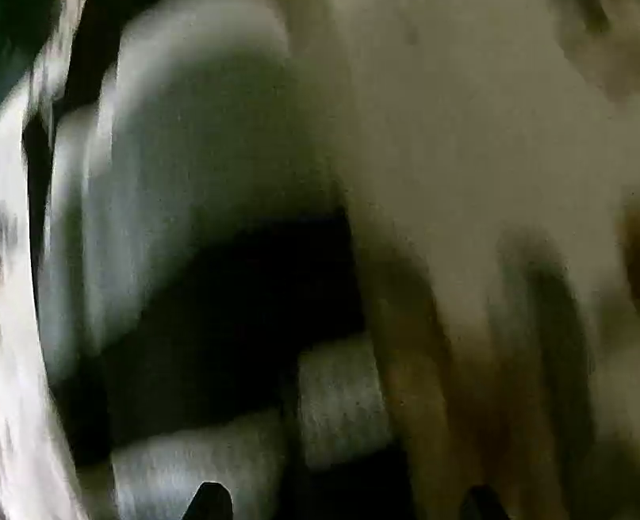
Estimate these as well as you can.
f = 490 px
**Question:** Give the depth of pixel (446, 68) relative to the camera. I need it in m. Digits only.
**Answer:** 0.164

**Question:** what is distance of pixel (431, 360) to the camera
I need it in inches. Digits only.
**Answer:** 6.0

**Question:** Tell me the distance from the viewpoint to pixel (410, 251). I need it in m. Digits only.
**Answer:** 0.163

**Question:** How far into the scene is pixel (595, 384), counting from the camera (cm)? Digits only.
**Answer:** 12.3

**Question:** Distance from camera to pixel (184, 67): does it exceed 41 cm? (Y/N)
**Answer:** N

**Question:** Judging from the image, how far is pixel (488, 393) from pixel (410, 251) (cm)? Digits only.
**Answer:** 5.3

